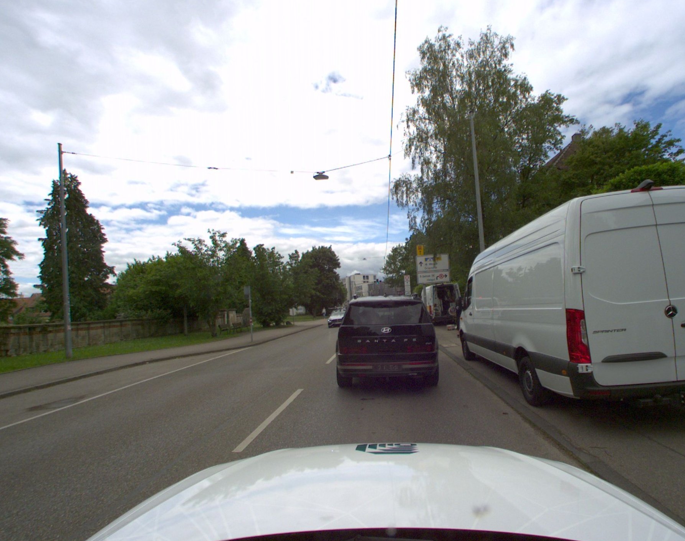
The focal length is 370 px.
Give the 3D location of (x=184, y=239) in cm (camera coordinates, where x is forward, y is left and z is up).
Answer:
(2229, 870, 165)

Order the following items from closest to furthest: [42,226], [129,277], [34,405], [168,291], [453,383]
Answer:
1. [453,383]
2. [34,405]
3. [168,291]
4. [129,277]
5. [42,226]

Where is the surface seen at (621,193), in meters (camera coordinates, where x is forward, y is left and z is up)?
(3.82, -3.04, 0.83)

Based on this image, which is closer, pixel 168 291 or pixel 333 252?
pixel 168 291

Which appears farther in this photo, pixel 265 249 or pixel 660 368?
pixel 265 249

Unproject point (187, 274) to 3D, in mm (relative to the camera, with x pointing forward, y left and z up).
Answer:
(22292, 8627, -269)

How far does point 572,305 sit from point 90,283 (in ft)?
196

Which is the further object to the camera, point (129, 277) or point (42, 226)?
point (42, 226)

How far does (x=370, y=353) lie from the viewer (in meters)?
6.11

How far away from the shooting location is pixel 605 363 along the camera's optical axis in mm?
3507

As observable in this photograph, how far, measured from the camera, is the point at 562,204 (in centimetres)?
414

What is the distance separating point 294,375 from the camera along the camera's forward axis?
8178 mm

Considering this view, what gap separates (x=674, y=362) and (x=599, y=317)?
90 cm

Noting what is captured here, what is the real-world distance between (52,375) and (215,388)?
23.8 feet

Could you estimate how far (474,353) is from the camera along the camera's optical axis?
29.4ft

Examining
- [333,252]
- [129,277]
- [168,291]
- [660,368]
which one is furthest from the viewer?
[333,252]

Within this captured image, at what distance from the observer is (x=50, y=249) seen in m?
48.5

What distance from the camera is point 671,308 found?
11.3 feet

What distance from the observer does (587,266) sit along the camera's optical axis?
3758mm

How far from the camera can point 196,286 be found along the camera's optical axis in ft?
73.5

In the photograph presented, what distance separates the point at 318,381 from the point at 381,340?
85.7 inches

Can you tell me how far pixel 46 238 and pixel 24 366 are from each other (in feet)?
141

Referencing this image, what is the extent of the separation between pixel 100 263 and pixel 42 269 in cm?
604
